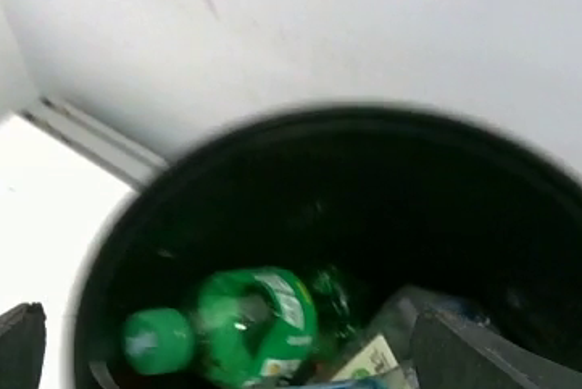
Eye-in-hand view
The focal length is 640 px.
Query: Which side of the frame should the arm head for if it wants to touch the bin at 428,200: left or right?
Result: Right.
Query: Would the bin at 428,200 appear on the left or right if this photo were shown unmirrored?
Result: Right.
